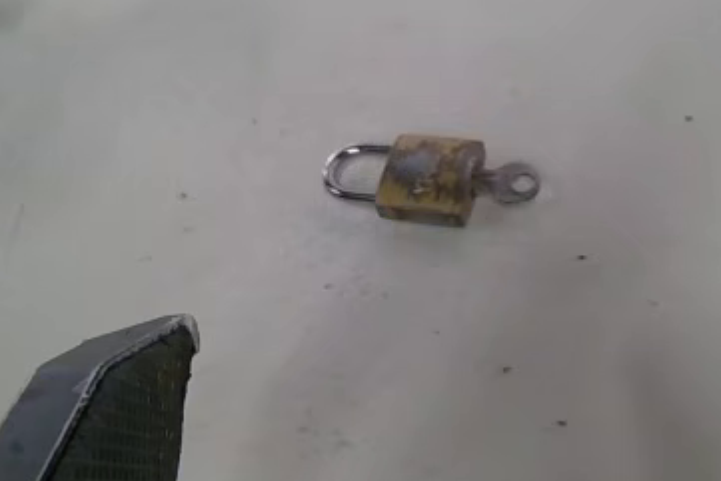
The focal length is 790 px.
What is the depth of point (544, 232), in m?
0.181
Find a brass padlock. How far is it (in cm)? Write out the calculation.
Pixel: (432, 180)
Edges: (324, 167), (537, 191)
Span in pixels = sqrt((537 - 324)**2 + (191 - 167)**2) = 214 px
Real span ~ 5.4 cm
Depth = focal length * real span / span in pixels = 790 * 5.4 / 214 = 19.9 cm
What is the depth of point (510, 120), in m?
0.199
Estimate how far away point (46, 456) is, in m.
0.064
